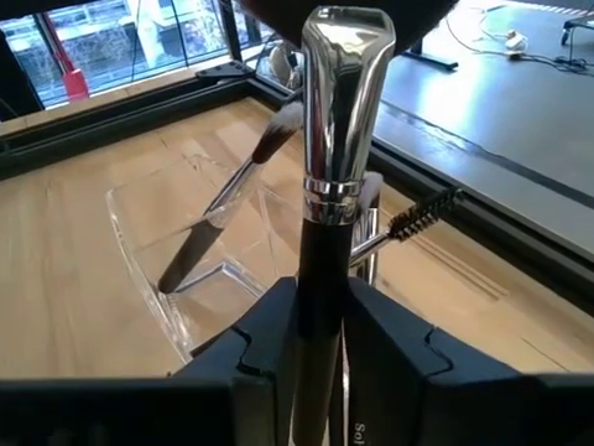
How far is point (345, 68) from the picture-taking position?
0.08 m

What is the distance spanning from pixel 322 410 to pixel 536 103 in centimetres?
257.6

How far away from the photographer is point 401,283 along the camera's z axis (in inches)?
9.32

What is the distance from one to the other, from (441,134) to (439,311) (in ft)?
6.73

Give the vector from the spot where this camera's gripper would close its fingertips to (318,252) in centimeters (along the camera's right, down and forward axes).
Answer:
(-0.3, -1.2, -1.6)

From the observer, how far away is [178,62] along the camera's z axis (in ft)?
10.58

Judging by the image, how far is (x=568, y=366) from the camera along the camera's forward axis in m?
0.19

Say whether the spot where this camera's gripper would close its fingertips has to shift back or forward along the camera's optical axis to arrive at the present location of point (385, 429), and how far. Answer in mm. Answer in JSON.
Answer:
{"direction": "back", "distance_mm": 33}

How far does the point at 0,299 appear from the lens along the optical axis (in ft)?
0.86

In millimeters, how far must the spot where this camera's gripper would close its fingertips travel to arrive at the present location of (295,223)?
182

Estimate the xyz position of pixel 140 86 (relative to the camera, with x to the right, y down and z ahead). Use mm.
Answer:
(-213, -186, 540)

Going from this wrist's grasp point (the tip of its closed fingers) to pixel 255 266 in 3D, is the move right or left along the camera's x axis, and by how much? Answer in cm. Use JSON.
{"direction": "left", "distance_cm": 3.5}

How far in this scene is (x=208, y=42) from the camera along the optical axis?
3143mm

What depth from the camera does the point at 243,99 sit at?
483 mm

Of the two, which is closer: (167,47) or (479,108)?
(479,108)

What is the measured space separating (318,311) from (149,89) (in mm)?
478

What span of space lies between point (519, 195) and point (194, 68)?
1.49m

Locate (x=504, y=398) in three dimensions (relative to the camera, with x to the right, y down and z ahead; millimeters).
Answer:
(22, 19, 43)

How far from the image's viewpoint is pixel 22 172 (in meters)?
0.40

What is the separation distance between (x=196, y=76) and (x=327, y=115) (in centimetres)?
47.6

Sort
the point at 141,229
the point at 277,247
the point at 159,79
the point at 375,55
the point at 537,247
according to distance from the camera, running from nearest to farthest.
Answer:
the point at 375,55 < the point at 537,247 < the point at 277,247 < the point at 141,229 < the point at 159,79

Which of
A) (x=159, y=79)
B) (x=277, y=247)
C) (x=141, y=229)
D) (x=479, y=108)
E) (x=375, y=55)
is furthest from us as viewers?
(x=479, y=108)

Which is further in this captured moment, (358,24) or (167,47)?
(167,47)

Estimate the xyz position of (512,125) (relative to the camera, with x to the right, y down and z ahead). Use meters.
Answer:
(1.096, -0.494, 2.061)

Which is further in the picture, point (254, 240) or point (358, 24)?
point (254, 240)

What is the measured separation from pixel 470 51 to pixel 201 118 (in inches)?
120.18

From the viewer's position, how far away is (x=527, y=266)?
0.23m
